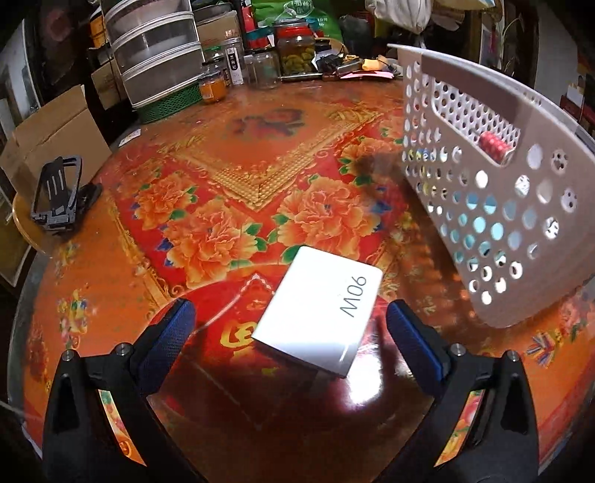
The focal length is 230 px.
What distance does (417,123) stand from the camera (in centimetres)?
13.7

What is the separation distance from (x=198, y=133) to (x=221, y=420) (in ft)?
1.311

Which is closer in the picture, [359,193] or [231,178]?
[359,193]

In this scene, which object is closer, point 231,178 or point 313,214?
point 313,214

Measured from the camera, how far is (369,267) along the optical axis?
11.4 centimetres

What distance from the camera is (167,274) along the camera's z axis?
6.71 inches

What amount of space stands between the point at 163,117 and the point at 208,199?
0.459 metres

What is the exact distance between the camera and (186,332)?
4.19 inches

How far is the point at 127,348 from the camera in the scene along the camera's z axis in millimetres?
63

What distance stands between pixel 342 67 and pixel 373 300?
557 mm

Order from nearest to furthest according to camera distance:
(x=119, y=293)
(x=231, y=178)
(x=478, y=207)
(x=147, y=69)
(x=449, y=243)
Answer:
(x=478, y=207) < (x=449, y=243) < (x=119, y=293) < (x=231, y=178) < (x=147, y=69)

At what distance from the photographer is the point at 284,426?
0.095m

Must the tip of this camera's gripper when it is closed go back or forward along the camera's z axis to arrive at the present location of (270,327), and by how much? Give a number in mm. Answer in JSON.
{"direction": "back", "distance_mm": 29}

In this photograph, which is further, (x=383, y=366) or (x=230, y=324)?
(x=230, y=324)

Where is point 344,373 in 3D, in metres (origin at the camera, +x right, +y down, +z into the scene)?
(0.024, 0.062, 0.086)

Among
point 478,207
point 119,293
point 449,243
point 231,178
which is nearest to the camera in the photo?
point 478,207

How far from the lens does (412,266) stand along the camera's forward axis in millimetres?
147

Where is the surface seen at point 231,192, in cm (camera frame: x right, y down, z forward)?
(-6.1, -4.2, 22.5)

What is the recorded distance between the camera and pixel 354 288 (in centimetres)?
10.8

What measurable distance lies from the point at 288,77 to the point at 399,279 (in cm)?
55.2

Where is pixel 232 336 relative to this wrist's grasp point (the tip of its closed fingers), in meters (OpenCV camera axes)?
(-0.037, 0.031, 0.004)

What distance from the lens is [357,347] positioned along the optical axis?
0.092m

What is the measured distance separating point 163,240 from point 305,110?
0.979 feet

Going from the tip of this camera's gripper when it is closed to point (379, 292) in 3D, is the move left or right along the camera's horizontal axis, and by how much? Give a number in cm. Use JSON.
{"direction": "right", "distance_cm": 5.9}

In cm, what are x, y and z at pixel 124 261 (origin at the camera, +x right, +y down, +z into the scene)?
(-16.9, 2.8, 18.6)

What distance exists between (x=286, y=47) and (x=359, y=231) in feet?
1.792

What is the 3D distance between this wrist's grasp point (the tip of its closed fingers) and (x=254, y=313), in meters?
0.031
